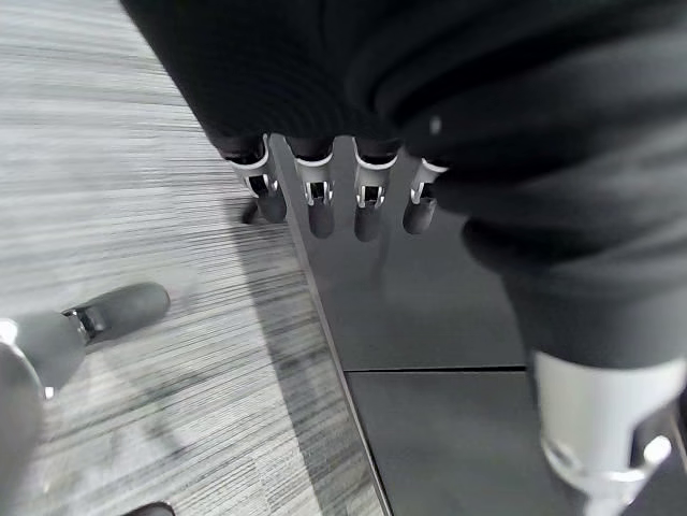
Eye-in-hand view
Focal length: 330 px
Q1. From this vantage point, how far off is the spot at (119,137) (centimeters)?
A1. roughly 61.2 cm

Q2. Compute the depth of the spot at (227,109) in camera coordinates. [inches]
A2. roughly 3.2 in

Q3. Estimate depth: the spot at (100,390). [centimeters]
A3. roughly 51.6 cm

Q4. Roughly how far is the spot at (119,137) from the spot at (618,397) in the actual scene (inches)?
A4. roughly 30.4 in

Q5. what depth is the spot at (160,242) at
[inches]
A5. roughly 23.9 in

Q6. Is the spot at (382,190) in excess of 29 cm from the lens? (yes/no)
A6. no

